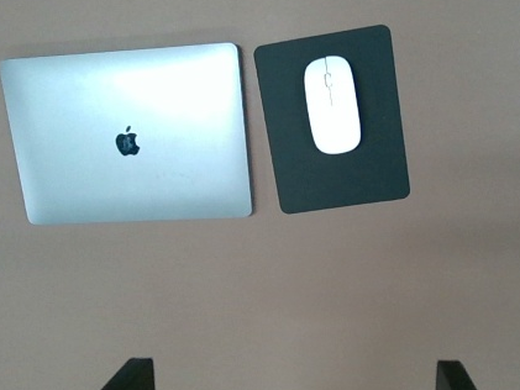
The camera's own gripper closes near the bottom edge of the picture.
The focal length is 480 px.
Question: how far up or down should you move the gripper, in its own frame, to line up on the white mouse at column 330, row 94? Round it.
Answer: You'd move 16 cm up.

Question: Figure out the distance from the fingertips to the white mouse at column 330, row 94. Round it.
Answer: Around 44 cm to the white mouse at column 330, row 94.

